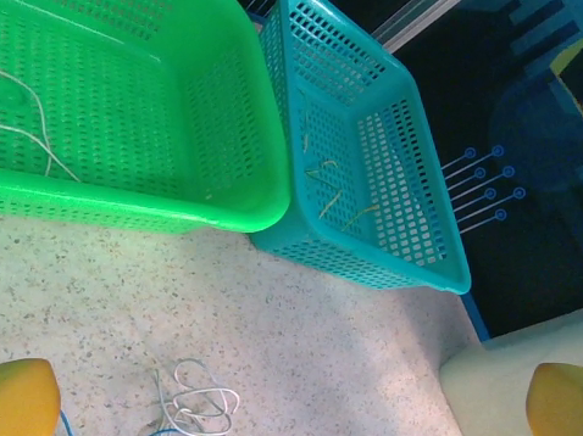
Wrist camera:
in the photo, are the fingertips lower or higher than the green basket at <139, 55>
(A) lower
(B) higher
(A)

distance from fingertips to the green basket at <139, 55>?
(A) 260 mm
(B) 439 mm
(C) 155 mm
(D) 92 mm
(B)

